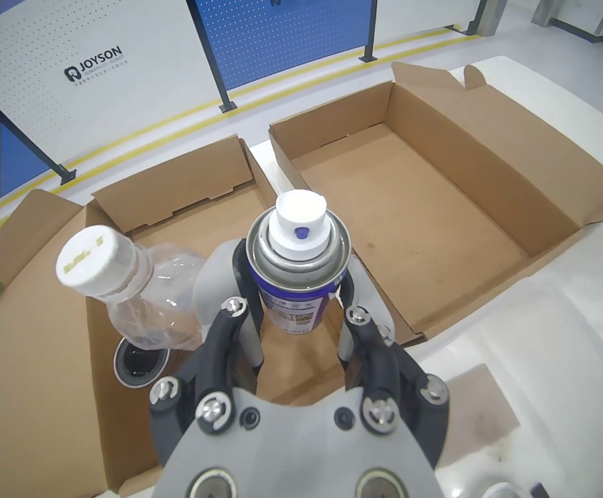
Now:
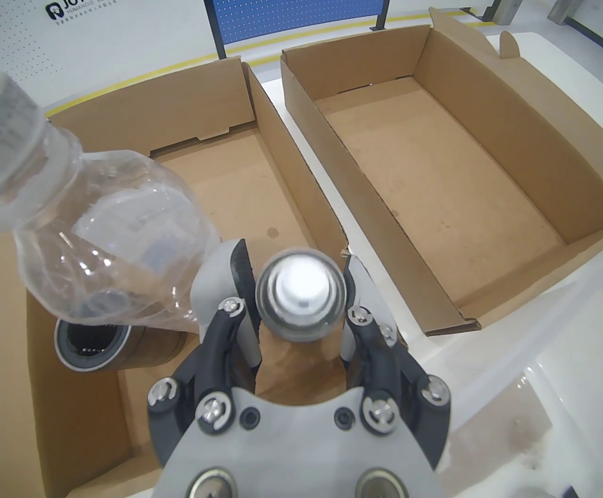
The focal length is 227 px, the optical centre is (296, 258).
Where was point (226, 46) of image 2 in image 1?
[229, 91]
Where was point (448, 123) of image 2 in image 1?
[415, 161]
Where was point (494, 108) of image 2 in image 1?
[451, 146]
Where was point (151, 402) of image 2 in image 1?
on the gripper
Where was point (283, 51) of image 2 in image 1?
[271, 122]
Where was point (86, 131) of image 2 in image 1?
[123, 202]
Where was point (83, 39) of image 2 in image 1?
[101, 97]
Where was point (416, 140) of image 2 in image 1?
[387, 180]
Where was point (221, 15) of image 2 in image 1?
[222, 65]
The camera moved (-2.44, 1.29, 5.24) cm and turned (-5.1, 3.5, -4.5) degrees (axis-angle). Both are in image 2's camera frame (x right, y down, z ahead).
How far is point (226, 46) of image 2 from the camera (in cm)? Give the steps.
Match in image 1: (229, 91)
Lens distortion: too large to triangulate
Estimated depth ≈ 170.0 cm
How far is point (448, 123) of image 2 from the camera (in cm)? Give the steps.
Match in image 1: (415, 161)
Lens distortion: too large to triangulate
Estimated depth ≈ 28.2 cm
